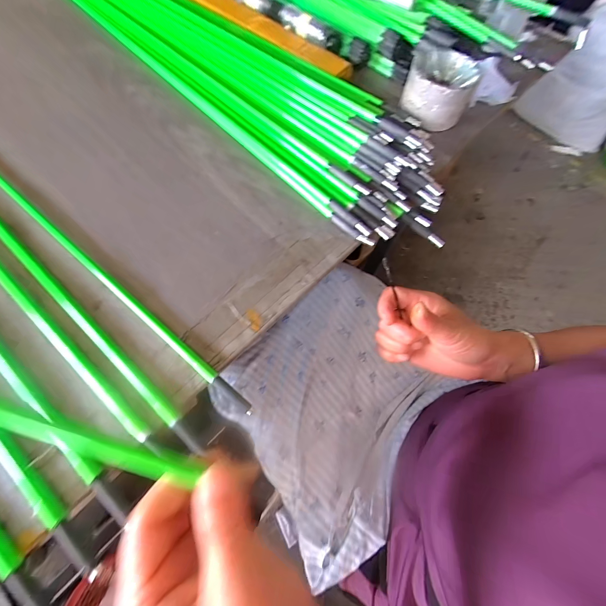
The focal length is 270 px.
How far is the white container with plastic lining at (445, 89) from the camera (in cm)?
34.0
